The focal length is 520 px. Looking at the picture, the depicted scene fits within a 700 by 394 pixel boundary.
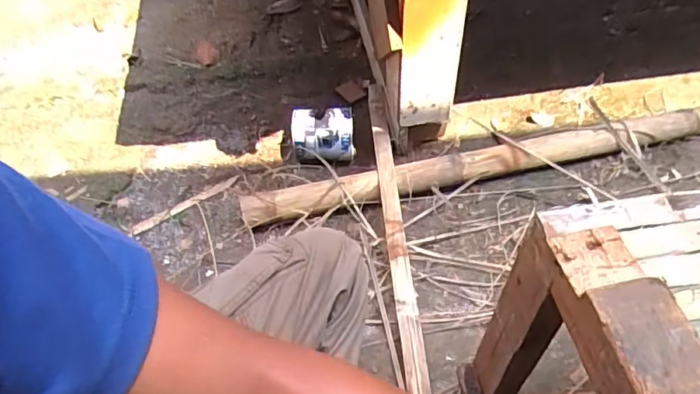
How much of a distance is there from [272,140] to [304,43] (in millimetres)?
369

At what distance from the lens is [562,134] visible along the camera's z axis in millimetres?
1103

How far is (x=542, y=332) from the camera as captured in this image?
559 millimetres

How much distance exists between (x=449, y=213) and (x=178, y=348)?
0.822m

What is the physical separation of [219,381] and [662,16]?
1.568 m

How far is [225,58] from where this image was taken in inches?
54.77

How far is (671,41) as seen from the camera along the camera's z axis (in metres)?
1.341

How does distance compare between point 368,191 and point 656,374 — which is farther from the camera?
point 368,191

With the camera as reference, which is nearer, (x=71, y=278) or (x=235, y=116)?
(x=71, y=278)

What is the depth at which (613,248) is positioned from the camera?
42.7cm

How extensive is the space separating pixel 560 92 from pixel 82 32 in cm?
133.2

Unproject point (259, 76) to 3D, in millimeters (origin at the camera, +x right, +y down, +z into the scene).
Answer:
(-232, -310, 1343)

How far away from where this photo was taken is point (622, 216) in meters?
0.480

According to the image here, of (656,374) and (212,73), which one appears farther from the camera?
(212,73)

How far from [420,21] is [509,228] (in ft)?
1.383

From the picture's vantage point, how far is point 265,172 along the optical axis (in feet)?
3.720

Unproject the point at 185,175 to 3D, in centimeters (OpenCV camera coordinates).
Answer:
(-36.0, -4.7, 114.0)

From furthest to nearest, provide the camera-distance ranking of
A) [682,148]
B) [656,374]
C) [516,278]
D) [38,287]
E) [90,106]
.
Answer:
[90,106] > [682,148] > [516,278] > [656,374] > [38,287]

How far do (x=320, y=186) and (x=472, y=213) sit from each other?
0.998ft

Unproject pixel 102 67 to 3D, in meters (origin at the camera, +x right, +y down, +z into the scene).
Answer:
(-0.662, -0.346, 1.401)

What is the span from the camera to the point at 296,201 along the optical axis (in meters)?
1.003

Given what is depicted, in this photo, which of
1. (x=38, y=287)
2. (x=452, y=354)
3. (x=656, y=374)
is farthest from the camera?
(x=452, y=354)

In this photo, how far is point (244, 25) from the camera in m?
1.601
